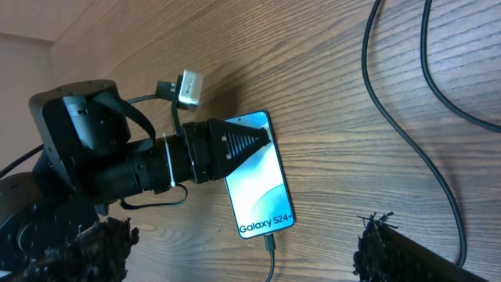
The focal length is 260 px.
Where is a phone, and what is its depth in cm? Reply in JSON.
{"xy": [256, 185], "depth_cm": 33.8}
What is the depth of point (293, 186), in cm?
33.5
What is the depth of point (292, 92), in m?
0.318
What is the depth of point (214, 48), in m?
0.389
